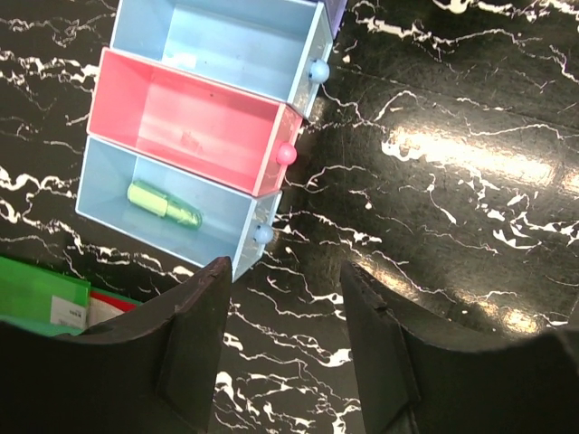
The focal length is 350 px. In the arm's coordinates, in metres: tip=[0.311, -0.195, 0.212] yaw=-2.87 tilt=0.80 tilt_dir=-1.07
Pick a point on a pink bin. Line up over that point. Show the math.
Pink bin: at (232, 136)
Where the gripper would land: (335, 222)
Error right in the image ≈ -0.104 m
Error up in the image ≈ 0.083 m
Image right, in the arm's axes = (cos(yaw), sin(yaw)) = (cos(-2.87), sin(-2.87)) = (-0.963, -0.268)
Image up, in the arm's axes = (-sin(yaw), cos(yaw)) = (0.268, -0.963)
Move = error right · image right + error up · image up = -0.104 · (-0.963, -0.268) + 0.083 · (0.268, -0.963) = (0.122, -0.052) m
New position = tip + move = (0.311, -0.195) + (0.122, -0.052) = (0.433, -0.247) m
Distance to move = √(0.122² + (-0.052)²) = 0.133 m
Lined up before moving (within 0.02 m)? 0.133 ≥ 0.02, so no
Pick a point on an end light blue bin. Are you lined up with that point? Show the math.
End light blue bin: at (105, 185)
Where the gripper would land: (335, 222)
Error right in the image ≈ -0.224 m
Error up in the image ≈ 0.032 m
Image right, in the arm's axes = (cos(yaw), sin(yaw)) = (cos(-2.87), sin(-2.87)) = (-0.963, -0.268)
Image up, in the arm's axes = (-sin(yaw), cos(yaw)) = (0.268, -0.963)
Move = error right · image right + error up · image up = -0.224 · (-0.963, -0.268) + 0.032 · (0.268, -0.963) = (0.224, 0.029) m
New position = tip + move = (0.311, -0.195) + (0.224, 0.029) = (0.535, -0.166) m
Distance to move = √(0.224² + 0.029²) = 0.226 m
Lined up (within 0.02 m)? 0.226 ≥ 0.02, so no
